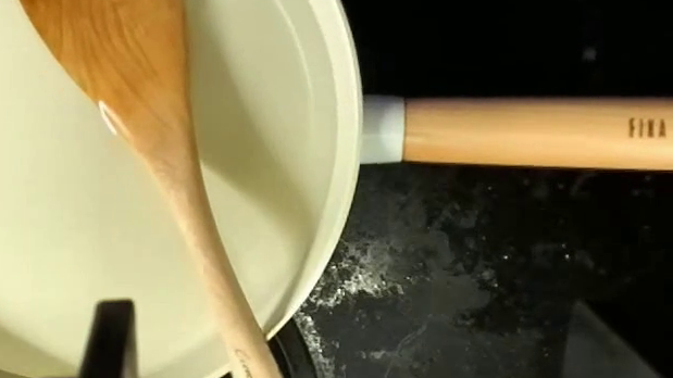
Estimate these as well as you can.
What depth does the camera see the spot at [208, 101] at? Reply in plain English.
Answer:
From where the picture was taken, the spot at [208, 101] is about 41.3 centimetres away.
Work out how far the spot at [0, 167] is from the spot at [404, 106]. Reply in plain English.
Answer:
Measured in 3D, the distance from the spot at [0, 167] to the spot at [404, 106] is 21.6 centimetres.
How far is the spot at [165, 70] from where the picture was taken? Reply in plain English.
Answer:
The spot at [165, 70] is at a depth of 38.9 centimetres.
Please verify whether the lens is less than 90 centimetres from the spot at [0, 167].
Answer:
Yes.
Next, the distance between the spot at [165, 70] and the spot at [208, 101]. Reply in plain English.
Answer:
From the spot at [165, 70] to the spot at [208, 101] it is 3.2 centimetres.
